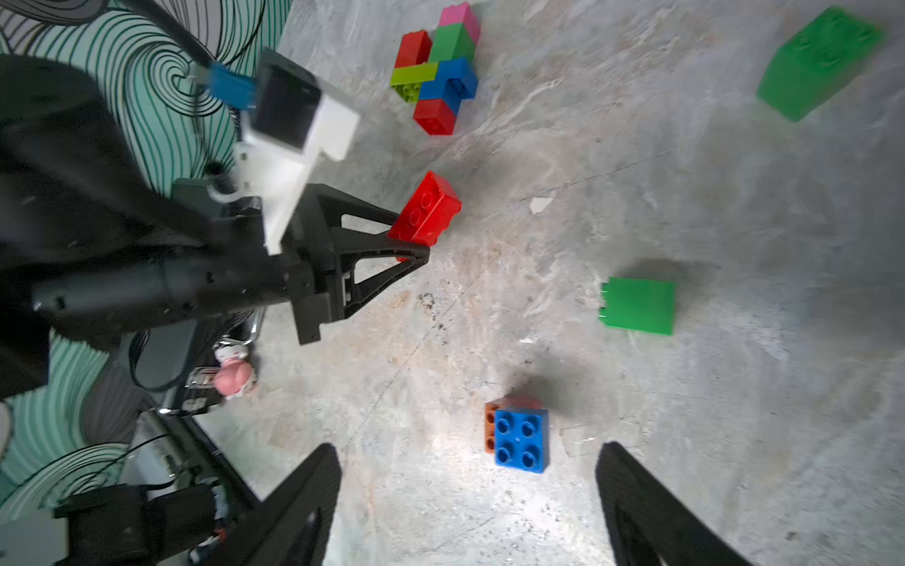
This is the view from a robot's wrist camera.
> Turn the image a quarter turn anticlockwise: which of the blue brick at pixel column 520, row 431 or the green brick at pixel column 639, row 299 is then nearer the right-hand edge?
The blue brick.
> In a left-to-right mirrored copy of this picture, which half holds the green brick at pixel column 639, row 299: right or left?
Left.
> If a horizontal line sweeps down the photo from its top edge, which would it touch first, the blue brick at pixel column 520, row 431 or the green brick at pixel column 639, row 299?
The green brick.
